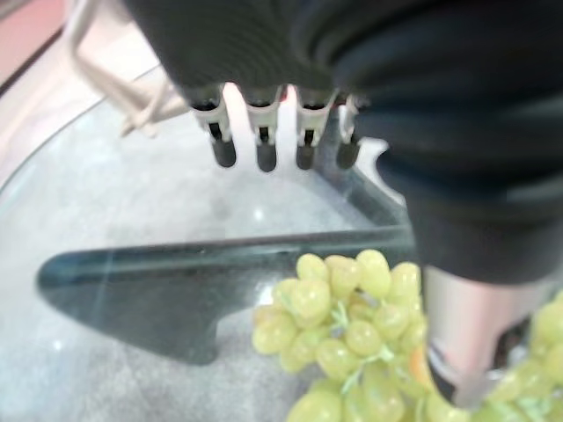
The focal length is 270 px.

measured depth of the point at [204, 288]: 0.234 meters
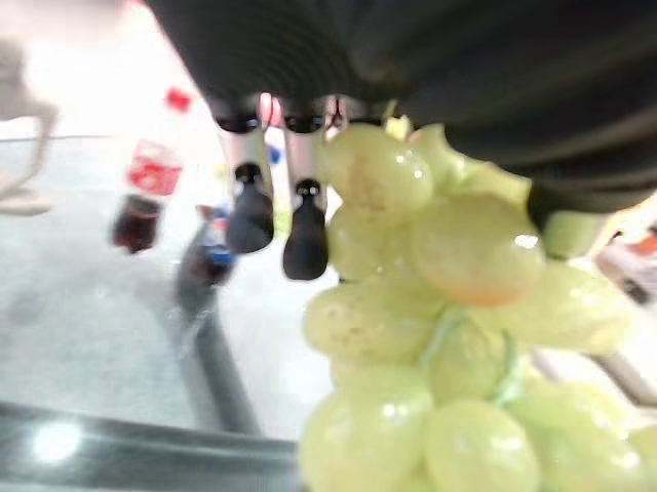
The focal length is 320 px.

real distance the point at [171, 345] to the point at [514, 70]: 0.431 meters
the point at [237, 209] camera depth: 0.108 meters
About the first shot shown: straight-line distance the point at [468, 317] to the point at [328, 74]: 0.066 meters
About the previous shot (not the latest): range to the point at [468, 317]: 0.060 meters
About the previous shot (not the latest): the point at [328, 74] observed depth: 0.068 meters
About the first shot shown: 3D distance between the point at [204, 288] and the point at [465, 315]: 0.209 meters
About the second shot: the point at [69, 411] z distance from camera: 0.289 meters
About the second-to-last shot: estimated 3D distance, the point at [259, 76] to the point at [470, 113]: 0.050 meters
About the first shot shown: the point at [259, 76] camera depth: 0.072 meters
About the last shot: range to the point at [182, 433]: 0.327 meters
